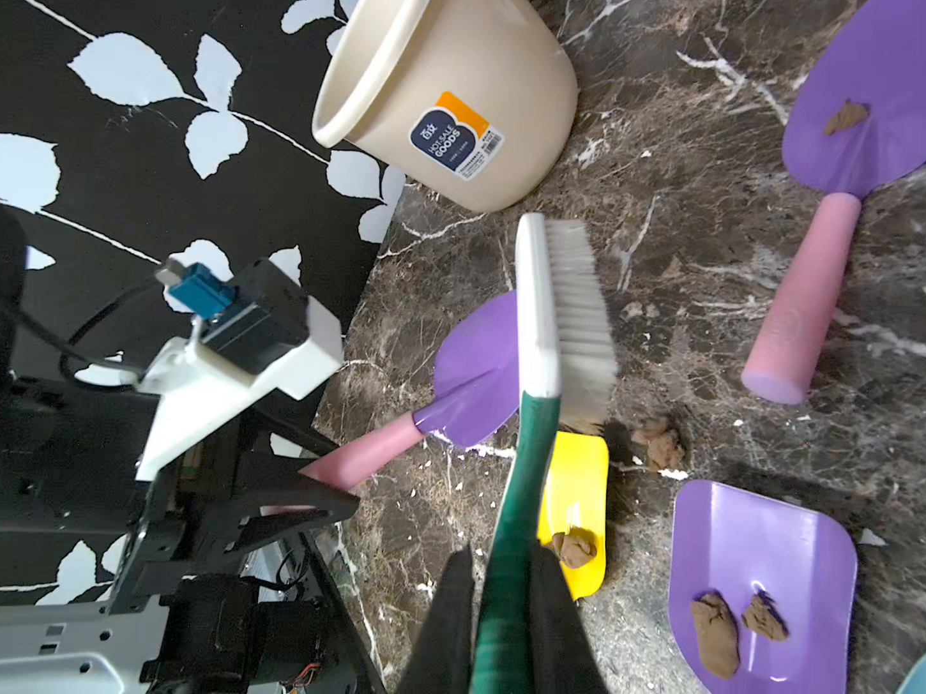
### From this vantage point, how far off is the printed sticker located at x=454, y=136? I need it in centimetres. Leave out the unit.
35

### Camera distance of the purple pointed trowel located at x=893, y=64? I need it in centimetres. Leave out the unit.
22

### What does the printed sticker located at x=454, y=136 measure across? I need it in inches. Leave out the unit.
3

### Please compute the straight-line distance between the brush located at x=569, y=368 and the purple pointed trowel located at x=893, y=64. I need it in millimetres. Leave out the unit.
248

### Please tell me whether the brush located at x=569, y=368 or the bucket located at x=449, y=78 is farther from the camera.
bucket

